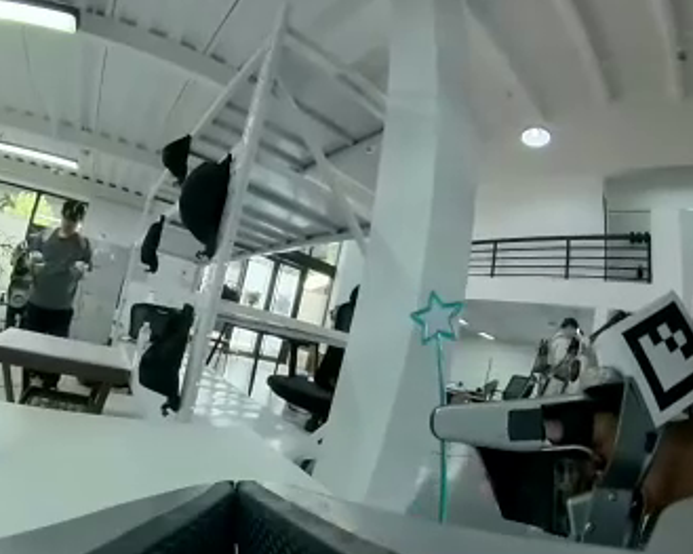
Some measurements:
range offset pixel <186, 464> behind pixel <447, 428> (cm) = 15.3
nearer to lens (pixel <123, 371> / pixel <89, 190>) = pixel <123, 371>
estimated depth of pixel <47, 340> (cm) = 116.3
farther from lens, pixel <95, 97> or pixel <167, 481> = pixel <95, 97>
pixel <123, 371> to pixel <447, 428> dist (cm) = 146.6
